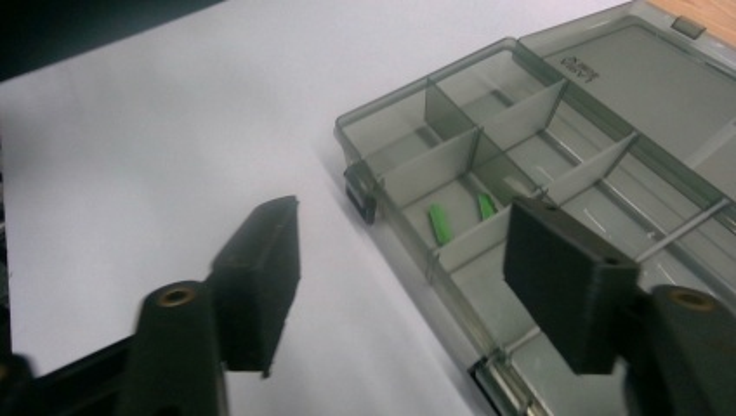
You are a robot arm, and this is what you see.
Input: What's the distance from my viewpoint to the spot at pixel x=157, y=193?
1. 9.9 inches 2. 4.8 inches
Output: 1
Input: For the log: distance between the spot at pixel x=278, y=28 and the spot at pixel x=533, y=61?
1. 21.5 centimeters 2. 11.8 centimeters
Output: 1
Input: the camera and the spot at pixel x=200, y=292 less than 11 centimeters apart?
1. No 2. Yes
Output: 2
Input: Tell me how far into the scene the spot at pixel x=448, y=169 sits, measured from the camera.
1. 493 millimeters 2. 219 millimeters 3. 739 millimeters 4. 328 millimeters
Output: 2
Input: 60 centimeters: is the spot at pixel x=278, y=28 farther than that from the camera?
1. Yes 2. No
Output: 2
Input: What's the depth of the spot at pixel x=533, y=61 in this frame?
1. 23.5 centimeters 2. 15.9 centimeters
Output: 1
